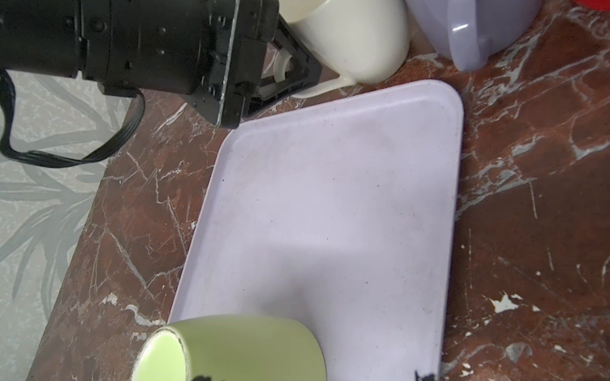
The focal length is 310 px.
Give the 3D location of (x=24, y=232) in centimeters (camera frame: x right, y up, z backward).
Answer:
(-54.3, -7.7, -61.2)

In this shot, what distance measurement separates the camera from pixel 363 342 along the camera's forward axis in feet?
0.689

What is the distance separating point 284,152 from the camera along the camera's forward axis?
1.077 ft

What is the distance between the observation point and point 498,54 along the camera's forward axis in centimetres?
22.9

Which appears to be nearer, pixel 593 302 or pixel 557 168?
pixel 593 302

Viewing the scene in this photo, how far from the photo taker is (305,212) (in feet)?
0.926

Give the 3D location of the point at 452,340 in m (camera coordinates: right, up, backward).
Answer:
(0.087, -0.083, -0.181)

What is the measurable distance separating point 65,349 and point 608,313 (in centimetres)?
64.7

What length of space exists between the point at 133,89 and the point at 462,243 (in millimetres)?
209

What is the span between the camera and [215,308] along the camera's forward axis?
30.8 cm

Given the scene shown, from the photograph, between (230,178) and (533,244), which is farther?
(230,178)

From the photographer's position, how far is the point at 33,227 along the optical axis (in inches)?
24.47

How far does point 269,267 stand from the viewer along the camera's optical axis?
0.285 metres

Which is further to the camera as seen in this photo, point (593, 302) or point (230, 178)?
point (230, 178)

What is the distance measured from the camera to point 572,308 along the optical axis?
0.155 metres

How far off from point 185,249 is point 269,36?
11.21 inches

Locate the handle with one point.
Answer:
(325,85)

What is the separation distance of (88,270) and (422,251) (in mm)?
560
